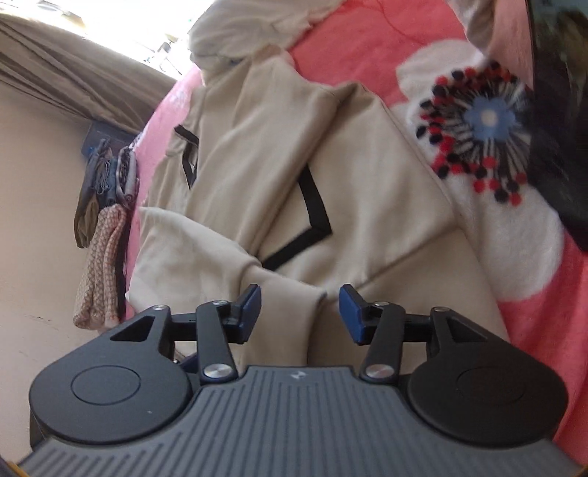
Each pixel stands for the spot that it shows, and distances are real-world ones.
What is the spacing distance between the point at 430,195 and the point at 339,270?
82mm

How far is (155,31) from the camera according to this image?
1523 mm

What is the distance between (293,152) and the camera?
237 millimetres

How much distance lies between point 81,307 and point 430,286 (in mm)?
722

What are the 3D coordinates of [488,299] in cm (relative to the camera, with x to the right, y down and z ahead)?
(11.0, 3.7, 12.8)

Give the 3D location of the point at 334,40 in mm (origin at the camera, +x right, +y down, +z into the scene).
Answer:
(46, -250, 284)

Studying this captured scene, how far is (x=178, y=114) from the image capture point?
2.084 feet

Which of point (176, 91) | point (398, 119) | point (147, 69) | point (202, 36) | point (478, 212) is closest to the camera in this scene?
point (478, 212)

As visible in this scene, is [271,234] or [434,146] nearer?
[434,146]

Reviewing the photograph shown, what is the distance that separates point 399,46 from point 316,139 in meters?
0.135

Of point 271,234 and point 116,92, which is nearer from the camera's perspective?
point 271,234

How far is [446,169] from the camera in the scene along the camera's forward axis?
17.2 cm

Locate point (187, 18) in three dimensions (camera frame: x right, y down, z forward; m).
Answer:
(-0.958, -1.873, 1.657)

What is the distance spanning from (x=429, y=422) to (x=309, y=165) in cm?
22.4

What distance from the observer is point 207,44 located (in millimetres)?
384

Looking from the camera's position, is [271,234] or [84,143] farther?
[84,143]

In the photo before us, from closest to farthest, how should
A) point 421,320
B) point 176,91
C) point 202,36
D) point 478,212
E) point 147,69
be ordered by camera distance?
point 421,320, point 478,212, point 202,36, point 176,91, point 147,69

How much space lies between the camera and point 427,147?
7.25 inches

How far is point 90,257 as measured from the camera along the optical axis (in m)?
0.550

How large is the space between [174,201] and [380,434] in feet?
1.516

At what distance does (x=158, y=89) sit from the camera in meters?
1.408

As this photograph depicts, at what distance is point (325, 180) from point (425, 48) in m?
0.165

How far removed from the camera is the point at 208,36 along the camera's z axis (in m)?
0.377
